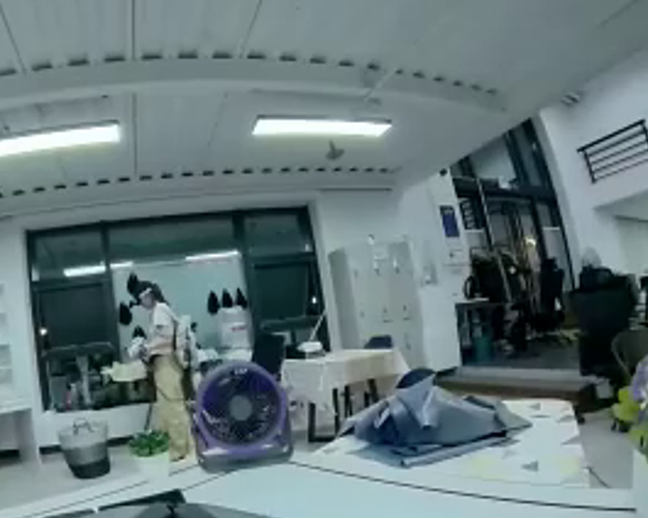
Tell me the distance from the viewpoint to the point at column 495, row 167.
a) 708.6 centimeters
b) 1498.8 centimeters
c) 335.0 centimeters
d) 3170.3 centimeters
a
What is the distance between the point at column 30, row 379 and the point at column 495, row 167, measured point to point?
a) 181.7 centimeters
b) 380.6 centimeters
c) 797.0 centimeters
c
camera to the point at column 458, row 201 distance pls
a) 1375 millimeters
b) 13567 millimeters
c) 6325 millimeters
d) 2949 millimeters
c
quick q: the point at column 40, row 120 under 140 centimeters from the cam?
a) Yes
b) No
b
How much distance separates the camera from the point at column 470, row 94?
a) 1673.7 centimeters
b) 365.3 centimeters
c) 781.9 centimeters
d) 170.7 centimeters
b
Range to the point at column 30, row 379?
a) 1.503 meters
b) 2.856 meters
b
